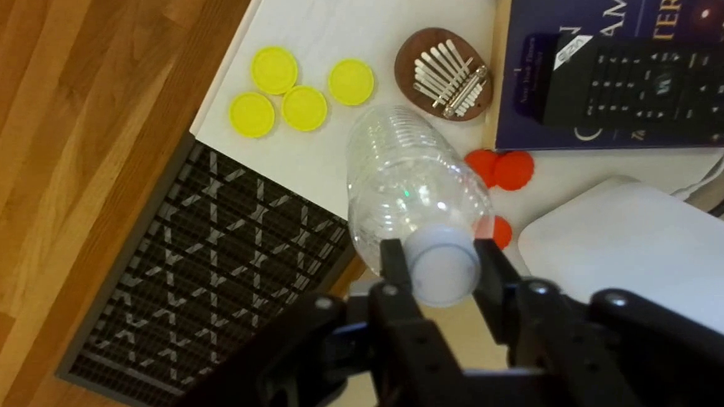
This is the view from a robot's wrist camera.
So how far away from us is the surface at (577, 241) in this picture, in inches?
12.2 inches
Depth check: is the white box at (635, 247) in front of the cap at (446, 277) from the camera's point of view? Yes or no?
no
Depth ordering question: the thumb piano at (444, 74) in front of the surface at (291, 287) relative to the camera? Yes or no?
yes
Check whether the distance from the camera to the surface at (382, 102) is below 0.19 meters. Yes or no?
no
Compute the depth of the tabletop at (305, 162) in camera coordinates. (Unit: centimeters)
33.8 centimeters
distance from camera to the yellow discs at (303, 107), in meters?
0.321 meters
